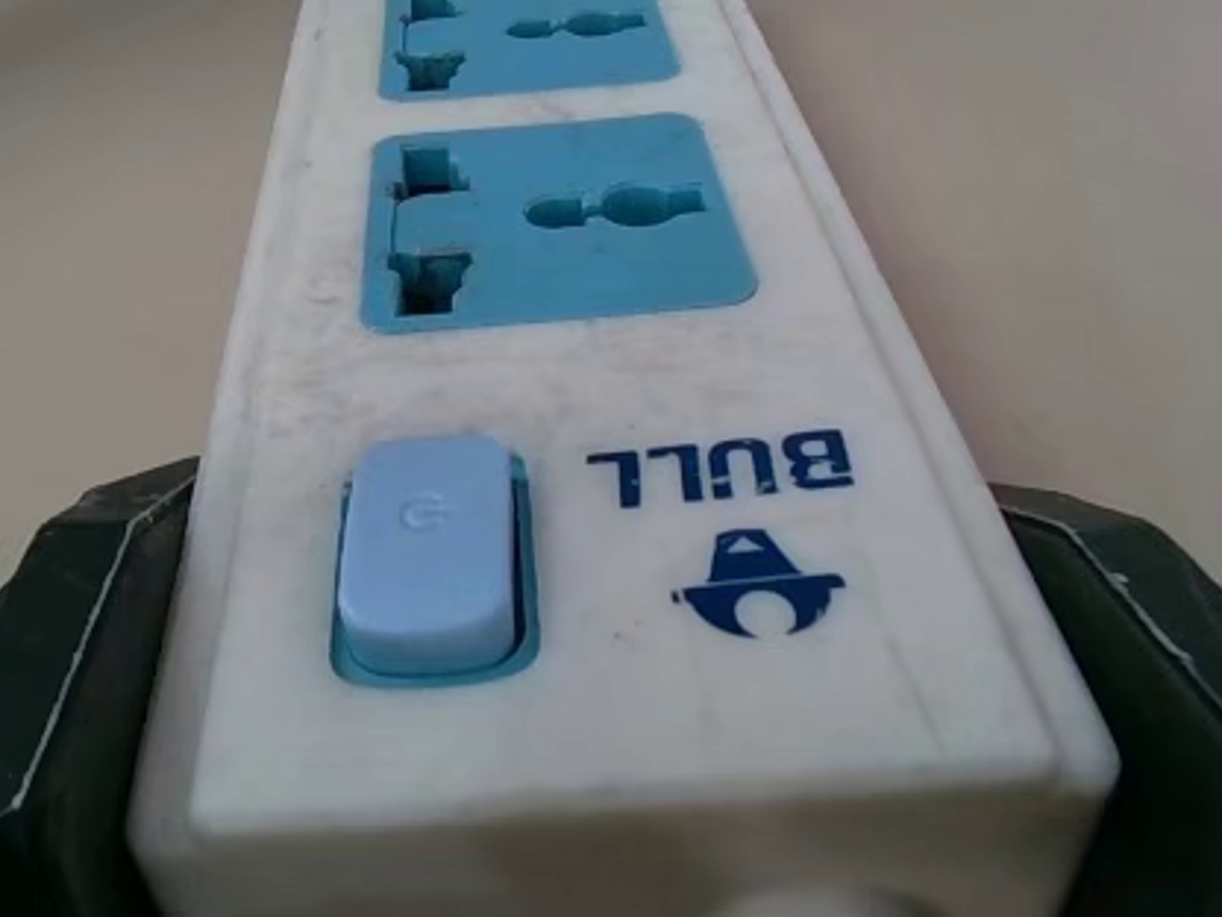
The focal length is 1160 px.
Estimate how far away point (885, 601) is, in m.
0.07
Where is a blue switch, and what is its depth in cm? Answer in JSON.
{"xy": [424, 548], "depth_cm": 6.9}
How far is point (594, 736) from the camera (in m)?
0.06
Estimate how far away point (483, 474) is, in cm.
7.3
